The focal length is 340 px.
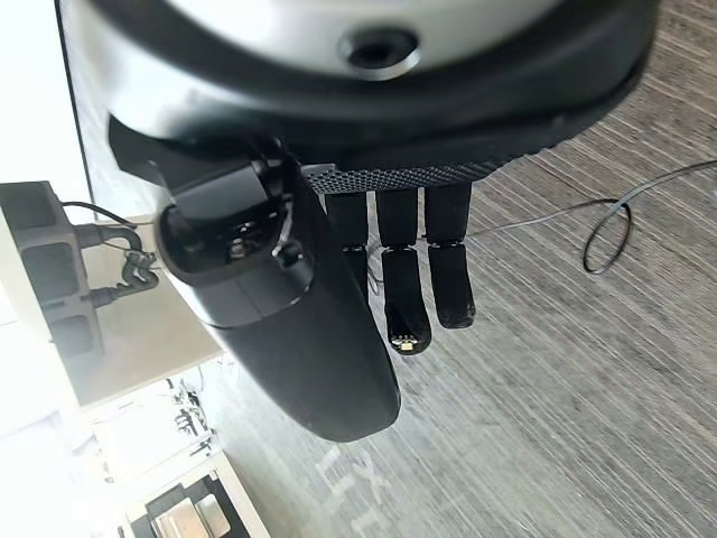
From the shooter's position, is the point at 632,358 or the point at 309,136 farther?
the point at 632,358

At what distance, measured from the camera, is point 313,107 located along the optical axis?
0.195 ft

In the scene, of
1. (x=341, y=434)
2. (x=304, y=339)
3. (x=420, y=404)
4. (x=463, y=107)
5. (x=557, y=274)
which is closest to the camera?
(x=463, y=107)

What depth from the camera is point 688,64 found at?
0.43 m

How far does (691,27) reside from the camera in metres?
0.42

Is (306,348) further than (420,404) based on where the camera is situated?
No

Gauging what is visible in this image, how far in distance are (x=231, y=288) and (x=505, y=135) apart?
0.244 ft

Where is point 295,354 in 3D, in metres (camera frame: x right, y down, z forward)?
(-0.018, 0.022, 0.100)

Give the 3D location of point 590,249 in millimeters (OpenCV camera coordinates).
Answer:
(377, -50, 547)

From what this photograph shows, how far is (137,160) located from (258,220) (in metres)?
0.02

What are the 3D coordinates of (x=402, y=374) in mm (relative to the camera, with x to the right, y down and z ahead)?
(123, 257, 920)

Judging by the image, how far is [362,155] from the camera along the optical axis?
7.0 centimetres

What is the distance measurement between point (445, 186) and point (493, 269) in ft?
1.84

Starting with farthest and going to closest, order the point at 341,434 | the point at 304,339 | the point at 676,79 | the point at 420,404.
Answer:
the point at 420,404, the point at 676,79, the point at 341,434, the point at 304,339

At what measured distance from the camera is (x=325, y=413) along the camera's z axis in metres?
0.12

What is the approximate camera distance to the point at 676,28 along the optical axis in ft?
1.41

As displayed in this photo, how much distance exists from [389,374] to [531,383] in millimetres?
637

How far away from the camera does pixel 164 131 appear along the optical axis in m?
0.06

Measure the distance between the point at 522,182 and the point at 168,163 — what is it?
63.7 centimetres

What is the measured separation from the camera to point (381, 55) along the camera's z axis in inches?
2.19

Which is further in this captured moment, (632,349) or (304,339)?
(632,349)

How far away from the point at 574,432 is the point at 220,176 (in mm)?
746

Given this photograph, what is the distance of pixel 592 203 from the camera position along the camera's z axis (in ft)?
1.75
